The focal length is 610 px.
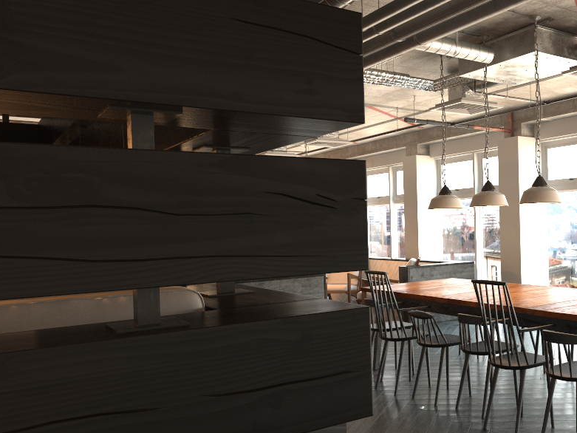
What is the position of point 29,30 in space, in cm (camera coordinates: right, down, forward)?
(-45, -35, 140)

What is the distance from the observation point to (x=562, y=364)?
12.0ft

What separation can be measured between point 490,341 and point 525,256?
16.1ft

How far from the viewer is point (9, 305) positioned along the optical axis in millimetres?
1749

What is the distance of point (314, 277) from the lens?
7.94 metres

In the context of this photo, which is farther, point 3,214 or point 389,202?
point 389,202

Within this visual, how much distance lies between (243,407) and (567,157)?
796 cm

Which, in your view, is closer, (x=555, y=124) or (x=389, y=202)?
(x=555, y=124)

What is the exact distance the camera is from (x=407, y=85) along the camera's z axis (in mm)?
6550

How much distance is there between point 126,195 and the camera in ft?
4.76

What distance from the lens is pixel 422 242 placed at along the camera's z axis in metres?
11.1

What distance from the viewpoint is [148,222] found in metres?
1.46

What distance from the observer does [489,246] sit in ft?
32.6

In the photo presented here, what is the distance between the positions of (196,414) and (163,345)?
172 millimetres

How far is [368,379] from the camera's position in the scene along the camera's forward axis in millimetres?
1640

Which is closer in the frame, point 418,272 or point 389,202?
point 418,272

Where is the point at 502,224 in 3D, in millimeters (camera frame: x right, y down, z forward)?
(3082, 106, 8853)

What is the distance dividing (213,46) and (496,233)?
896 centimetres

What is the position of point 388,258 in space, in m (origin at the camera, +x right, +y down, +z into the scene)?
(1.66, 0.73, 10.71)

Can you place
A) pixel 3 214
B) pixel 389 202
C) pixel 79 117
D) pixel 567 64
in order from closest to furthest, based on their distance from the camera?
pixel 3 214 < pixel 79 117 < pixel 567 64 < pixel 389 202

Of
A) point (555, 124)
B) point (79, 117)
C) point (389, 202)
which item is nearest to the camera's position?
point (79, 117)

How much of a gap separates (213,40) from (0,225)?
0.55 m

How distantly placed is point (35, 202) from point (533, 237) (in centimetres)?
819
